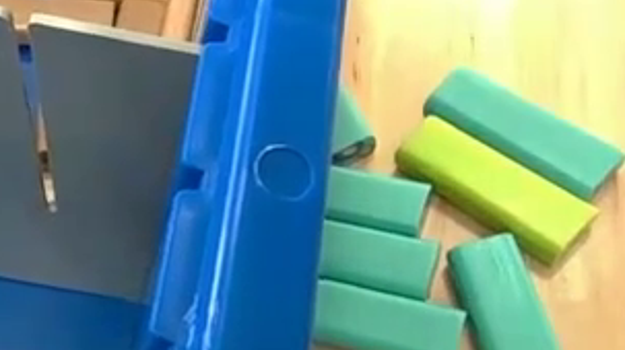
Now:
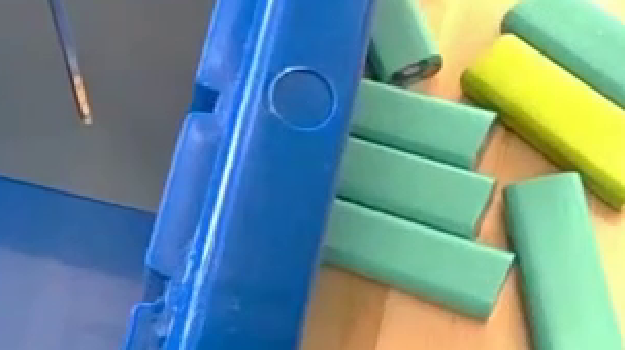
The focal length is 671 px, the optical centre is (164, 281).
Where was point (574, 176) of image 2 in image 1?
[508, 236]
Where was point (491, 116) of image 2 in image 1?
[427, 187]
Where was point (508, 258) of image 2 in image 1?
[461, 315]
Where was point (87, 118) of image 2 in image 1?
[52, 205]
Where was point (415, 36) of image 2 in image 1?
[350, 120]
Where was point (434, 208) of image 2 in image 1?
[387, 275]
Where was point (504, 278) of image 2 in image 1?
[460, 335]
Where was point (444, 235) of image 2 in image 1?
[400, 299]
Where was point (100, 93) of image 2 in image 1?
[65, 181]
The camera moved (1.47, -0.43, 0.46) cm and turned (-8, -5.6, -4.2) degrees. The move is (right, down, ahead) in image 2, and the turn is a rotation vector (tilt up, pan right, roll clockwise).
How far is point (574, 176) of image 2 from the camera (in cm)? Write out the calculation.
Match in image 1: (508, 236)
Lens distortion: small
Corrected for the turn = (508, 236) rotated by (8, 5.6, 4.2) degrees = (609, 165)
Disparity in x = 609 - 574 = 35 px
Pixels from centre = 609 - 164 = 445 px
Depth = (focal length * move right - pixels from centre * move ahead) / disparity = (671 * 1.47 - 445 * 0.46) / 35 = (986.37 - 204.7) / 35 = 781.67 / 35 = 22.3 cm
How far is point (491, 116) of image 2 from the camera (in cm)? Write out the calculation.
Match in image 1: (427, 187)
Lens distortion: small
Corrected for the turn = (427, 187) rotated by (8, 5.6, 4.2) degrees = (525, 106)
Disparity in x = 525 - 491 = 34 px
Pixels from centre = 525 - 164 = 361 px
Depth = (focal length * move right - pixels from centre * move ahead) / disparity = (671 * 1.47 - 361 * 0.46) / 34 = (986.37 - 166.06) / 34 = 820.31 / 34 = 24.1 cm
